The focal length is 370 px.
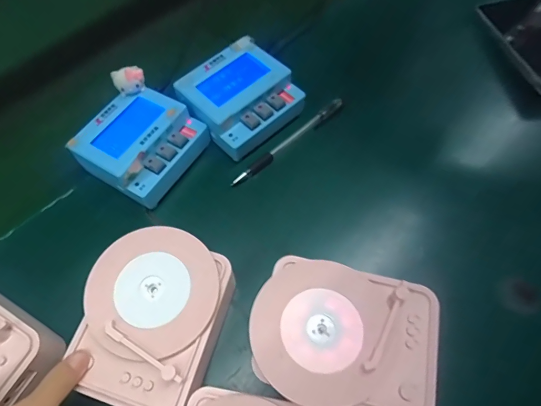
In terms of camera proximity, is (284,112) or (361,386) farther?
(284,112)

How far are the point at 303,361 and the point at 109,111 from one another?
11.77 inches

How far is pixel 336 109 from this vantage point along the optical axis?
0.422 metres

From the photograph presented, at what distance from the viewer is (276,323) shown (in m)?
0.266

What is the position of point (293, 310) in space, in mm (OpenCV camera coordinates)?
(17, 79, 270)

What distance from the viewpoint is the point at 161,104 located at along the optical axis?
0.373 m

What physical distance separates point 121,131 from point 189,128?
67 millimetres

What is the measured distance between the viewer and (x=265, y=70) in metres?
0.389

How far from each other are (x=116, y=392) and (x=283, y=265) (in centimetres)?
15.0

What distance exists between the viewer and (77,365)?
0.249 m

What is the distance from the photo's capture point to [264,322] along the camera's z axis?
265mm

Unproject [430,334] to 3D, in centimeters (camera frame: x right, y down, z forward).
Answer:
(11.5, 9.5, 27.1)

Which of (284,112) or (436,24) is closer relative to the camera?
(284,112)

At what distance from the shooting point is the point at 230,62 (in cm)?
39.7

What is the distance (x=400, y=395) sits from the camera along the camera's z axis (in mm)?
251

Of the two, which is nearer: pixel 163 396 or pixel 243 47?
pixel 163 396

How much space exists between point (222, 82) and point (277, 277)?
0.216m

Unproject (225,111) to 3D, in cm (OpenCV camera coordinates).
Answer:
(-4.5, -9.0, 36.7)

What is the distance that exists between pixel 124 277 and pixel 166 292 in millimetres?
34

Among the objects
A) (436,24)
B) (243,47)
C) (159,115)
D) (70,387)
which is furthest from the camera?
(436,24)

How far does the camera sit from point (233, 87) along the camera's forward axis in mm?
382

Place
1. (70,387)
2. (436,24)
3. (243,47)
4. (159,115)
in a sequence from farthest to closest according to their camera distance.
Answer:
(436,24) > (243,47) > (159,115) > (70,387)

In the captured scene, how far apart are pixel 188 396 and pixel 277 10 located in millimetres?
513
